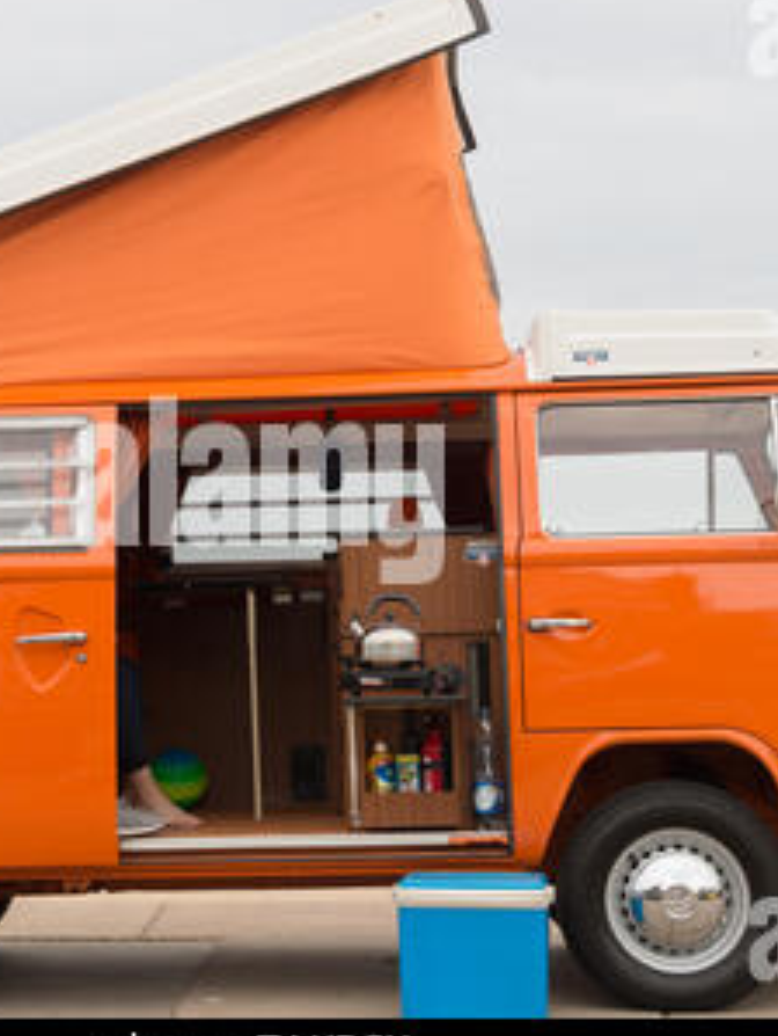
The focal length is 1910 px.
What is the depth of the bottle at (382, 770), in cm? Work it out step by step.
Endpoints: (382, 739), (382, 795)
Actual span ≈ 22.9 cm
Span in pixels = 795 − 739 = 56 px
Distance = focal length × actual span / span in pixels = 1910 × 22.9 / 56 = 781.1 cm
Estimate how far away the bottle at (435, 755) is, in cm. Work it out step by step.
Endpoints: (433, 726), (433, 793)
Actual span ≈ 27.7 cm
Span in pixels = 793 − 726 = 67 px
Distance = focal length × actual span / span in pixels = 1910 × 27.7 / 67 = 789.7 cm
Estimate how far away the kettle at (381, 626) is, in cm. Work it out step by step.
Endpoints: (385, 593), (385, 668)
Actual span ≈ 31.1 cm
Span in pixels = 668 − 593 = 75 px
Distance = focal length × actual span / span in pixels = 1910 × 31.1 / 75 = 792.0 cm
